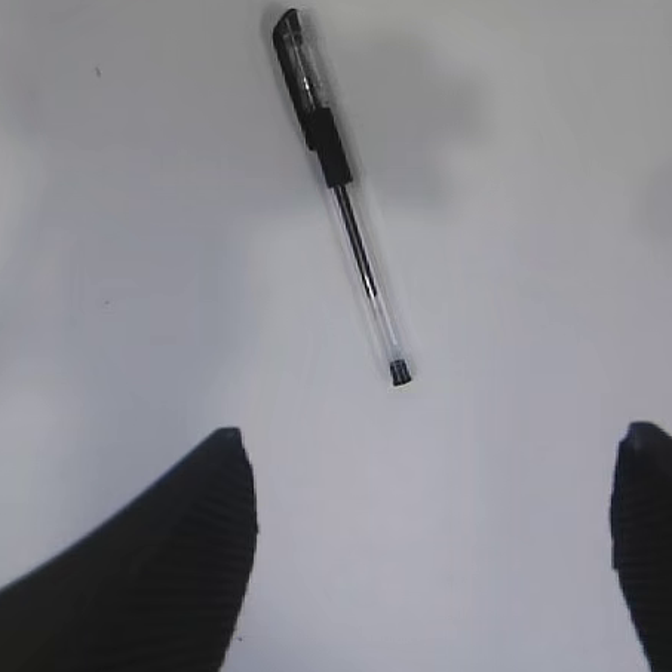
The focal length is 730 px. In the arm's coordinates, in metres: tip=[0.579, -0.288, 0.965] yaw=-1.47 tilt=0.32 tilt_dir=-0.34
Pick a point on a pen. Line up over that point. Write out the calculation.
Pen: pixel (343, 193)
Going straight down, the gripper lands at: (361, 299)
Gap right in the image ~ -0.007 m
Gap up in the image ~ 0.042 m
Image right, in the arm's axes = (cos(yaw), sin(yaw)) = (cos(-1.47), sin(-1.47)) = (0.101, -0.995)
Image up, in the arm's axes = (-sin(yaw), cos(yaw)) = (0.995, 0.101)
Move = gap right * image right + gap up * image up = -0.007 * (0.101, -0.995) + 0.042 * (0.995, 0.101) = (0.041, 0.011) m
Target = tip + move = (0.579, -0.288) + (0.041, 0.011) = (0.620, -0.277) m
Distance to move = sqrt(0.041**2 + 0.011**2) = 0.042 m
Lined up already (within 0.02 m)? 0.042 >= 0.02, so no
